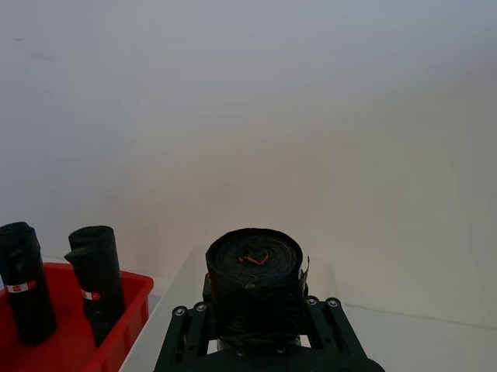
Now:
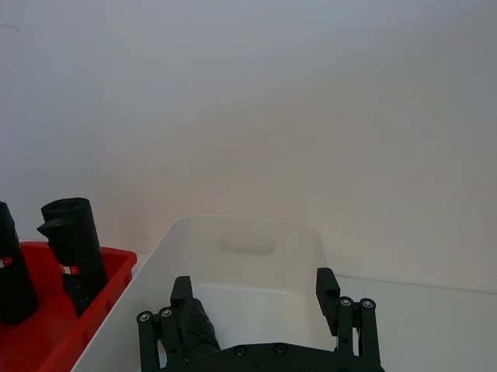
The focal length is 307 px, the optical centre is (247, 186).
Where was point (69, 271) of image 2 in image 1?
[90, 297]
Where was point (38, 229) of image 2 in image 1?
[65, 256]
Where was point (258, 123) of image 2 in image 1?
[275, 156]
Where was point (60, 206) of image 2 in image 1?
[85, 235]
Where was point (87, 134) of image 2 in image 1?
[110, 160]
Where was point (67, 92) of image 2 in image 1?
[94, 120]
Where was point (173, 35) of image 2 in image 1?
[198, 71]
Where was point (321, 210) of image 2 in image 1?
[335, 241]
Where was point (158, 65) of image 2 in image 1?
[182, 99]
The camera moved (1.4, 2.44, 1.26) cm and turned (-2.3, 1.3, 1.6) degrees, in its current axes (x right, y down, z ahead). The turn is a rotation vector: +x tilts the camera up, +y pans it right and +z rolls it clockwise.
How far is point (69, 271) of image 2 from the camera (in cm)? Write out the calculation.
Same point in image 1: (90, 297)
Lens distortion: small
Without the rotation = (90, 297) rotated by (2.3, -1.3, -1.6) degrees = (86, 289)
Parallax in y = 289 − 271 = 18 px
Pixels from centre = 289 − 186 = 103 px
Depth = (focal length × move down − pixels from centre × move ahead) ÷ parallax = (307 × 2.44 − 103 × 1.26) ÷ 18 = (749.08 − 129.78) ÷ 18 = 619.3 ÷ 18 = 34.4 cm
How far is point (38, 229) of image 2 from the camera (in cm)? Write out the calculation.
Same point in image 1: (65, 256)
Lens distortion: small
Without the rotation = (65, 256) rotated by (2.3, -1.3, -1.6) degrees = (59, 249)
Parallax in x = 59 − 38 = 21 px
Pixels from centre = 59 − 247 = -188 px
Depth = (focal length × move right − pixels from centre × move ahead) ÷ parallax = (307 × 1.4 − (-188) × 1.26) ÷ 21 = (429.8 − (-236.88)) ÷ 21 = 666.68 ÷ 21 = 31.7 cm
